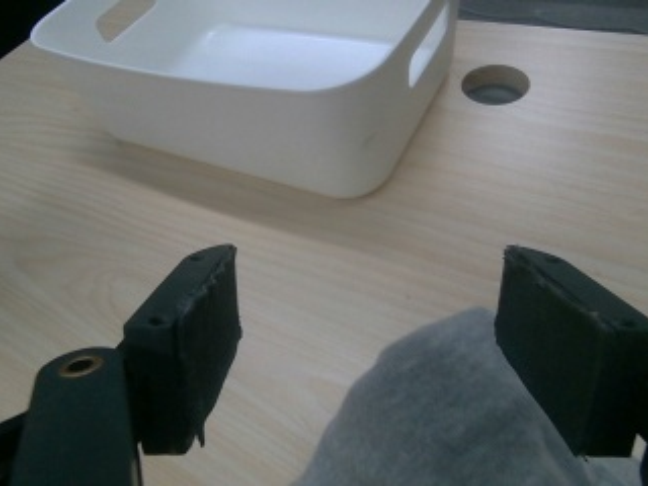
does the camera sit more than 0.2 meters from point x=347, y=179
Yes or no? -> yes
